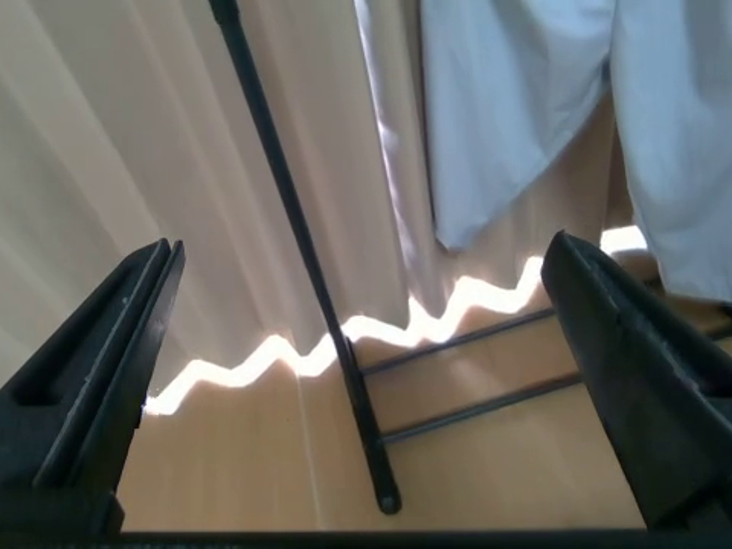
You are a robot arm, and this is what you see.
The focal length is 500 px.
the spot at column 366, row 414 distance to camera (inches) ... 40.1
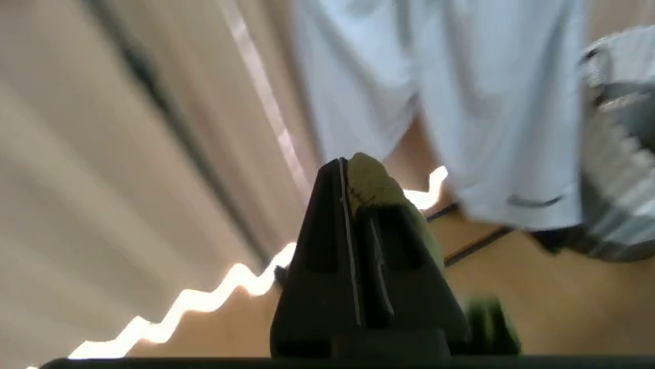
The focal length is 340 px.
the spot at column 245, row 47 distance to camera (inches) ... 26.7
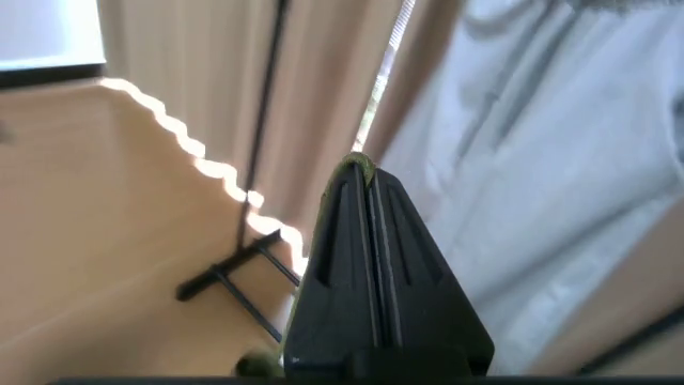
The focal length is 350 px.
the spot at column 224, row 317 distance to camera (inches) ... 36.7
